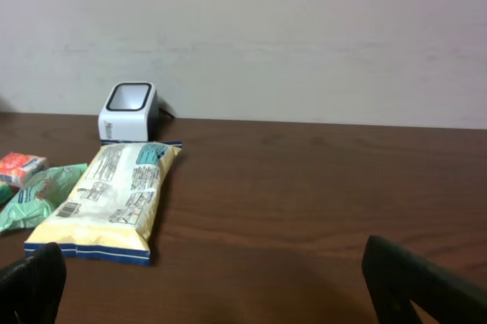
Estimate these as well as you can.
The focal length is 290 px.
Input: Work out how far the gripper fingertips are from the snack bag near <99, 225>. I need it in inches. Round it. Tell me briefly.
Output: About 9 in from the snack bag near <99, 225>.
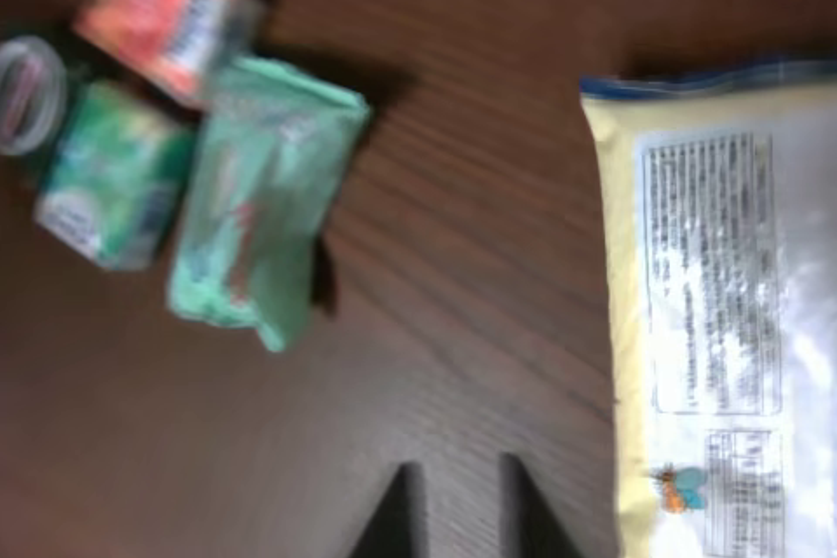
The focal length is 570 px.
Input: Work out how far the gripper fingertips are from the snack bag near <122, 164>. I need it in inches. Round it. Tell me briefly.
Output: About 9 in from the snack bag near <122, 164>.
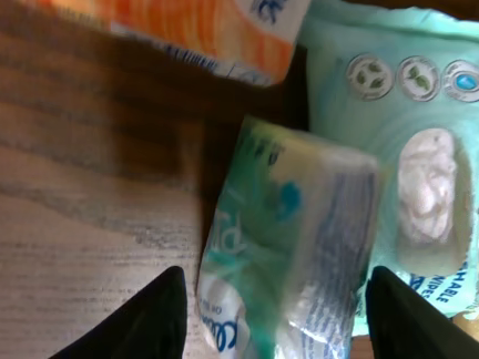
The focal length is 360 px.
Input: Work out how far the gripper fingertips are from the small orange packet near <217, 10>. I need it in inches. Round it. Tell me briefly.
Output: About 3 in from the small orange packet near <217, 10>.
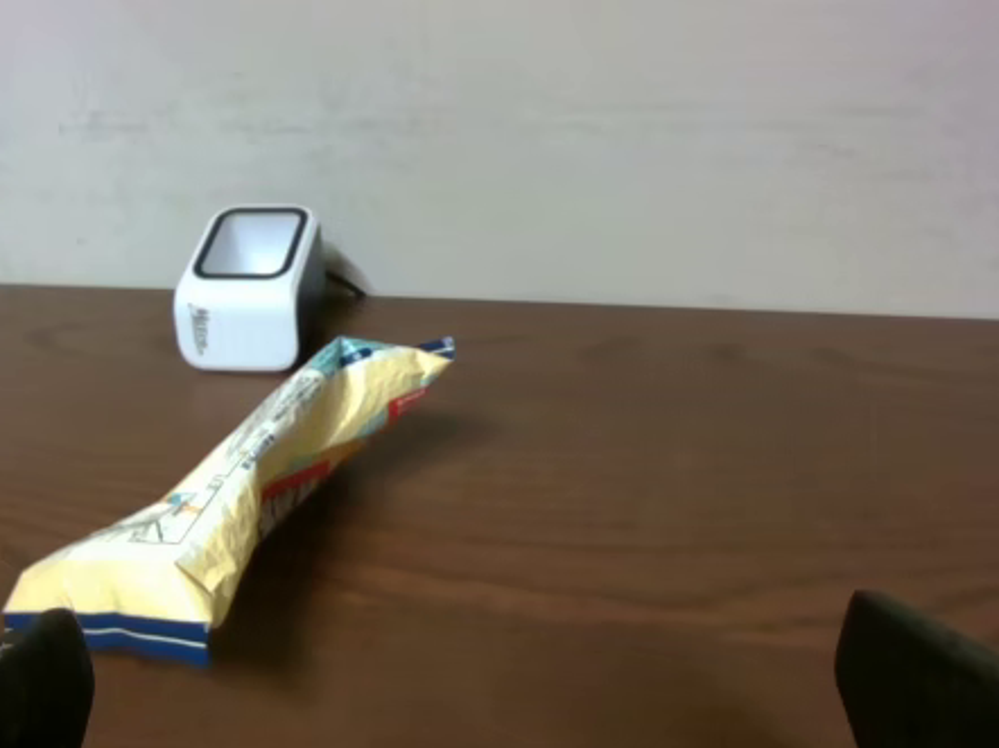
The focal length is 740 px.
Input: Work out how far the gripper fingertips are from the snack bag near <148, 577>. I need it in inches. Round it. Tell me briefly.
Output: About 9 in from the snack bag near <148, 577>.
